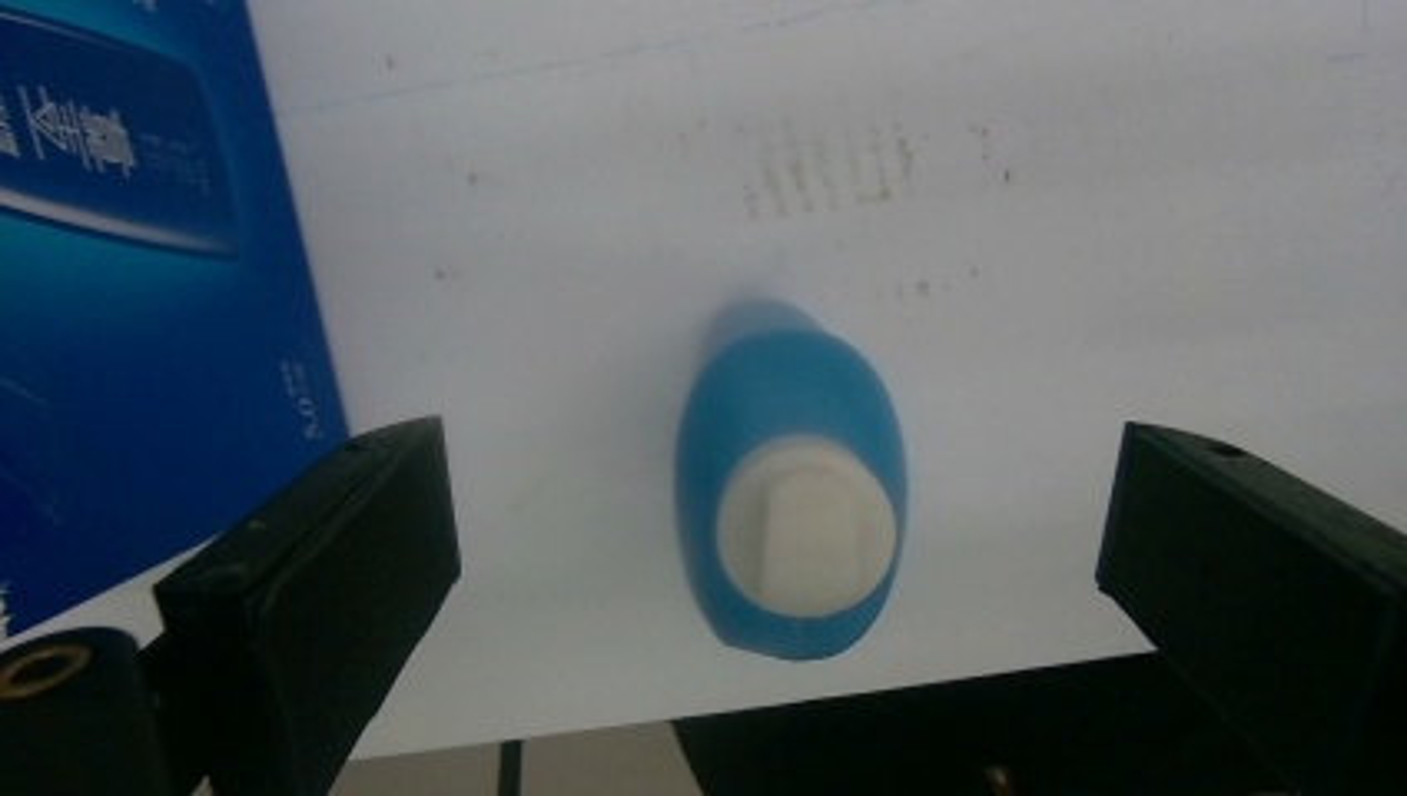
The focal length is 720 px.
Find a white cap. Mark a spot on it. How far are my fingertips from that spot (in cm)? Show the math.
Where the fingertips would meet: pixel (765, 446), depth ~ 11.4 cm
White cap: pixel (808, 529), depth ~ 12.5 cm
Forward = object depth - fingertip depth = 12.5 - 11.4 = 1.1 cm
Right of the fingertips ~ 0.8 cm
Down from the fingertips ~ 1.5 cm
Straight-line distance = sqrt(forward**2 + right**2 + down**2) = sqrt(1.1**2 + 0.8**2 + 1.5**2) = 2.0 cm
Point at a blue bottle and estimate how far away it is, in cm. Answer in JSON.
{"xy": [788, 456], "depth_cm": 13.1}
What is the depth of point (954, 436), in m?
0.33
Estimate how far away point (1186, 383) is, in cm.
32.8
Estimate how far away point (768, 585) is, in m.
0.13
